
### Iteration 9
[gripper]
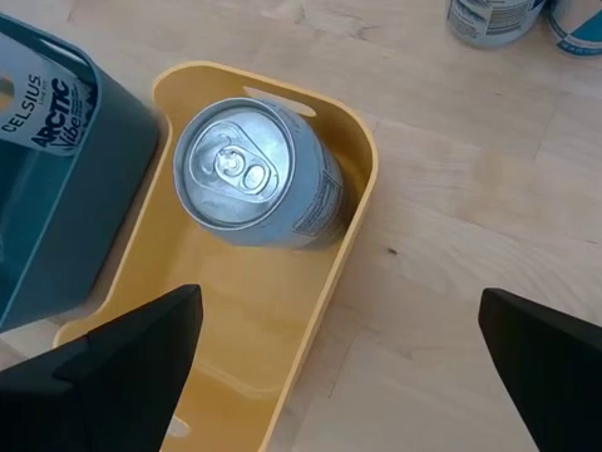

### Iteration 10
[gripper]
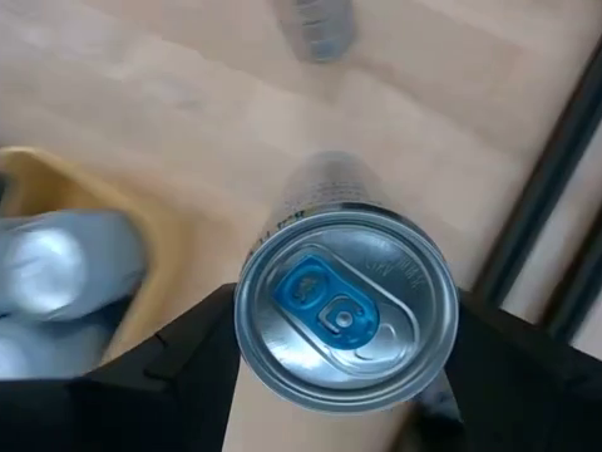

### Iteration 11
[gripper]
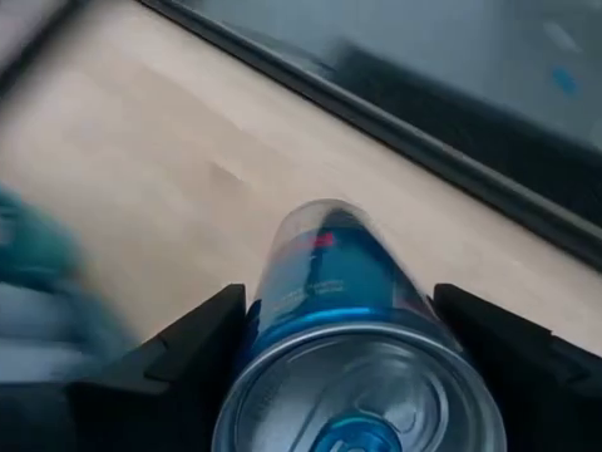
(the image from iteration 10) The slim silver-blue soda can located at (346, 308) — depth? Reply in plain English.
Depth: 89 mm.
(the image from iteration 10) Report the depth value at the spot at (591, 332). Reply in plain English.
Its depth is about 295 mm.
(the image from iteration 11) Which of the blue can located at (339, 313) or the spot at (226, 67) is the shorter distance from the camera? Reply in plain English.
The blue can located at (339, 313), by the look of it.
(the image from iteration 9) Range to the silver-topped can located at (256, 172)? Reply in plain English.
163 mm.
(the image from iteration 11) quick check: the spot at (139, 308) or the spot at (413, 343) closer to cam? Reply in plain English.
The nearer one is the spot at (413, 343).
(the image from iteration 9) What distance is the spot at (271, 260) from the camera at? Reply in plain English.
It's roughly 287 mm from the lens.
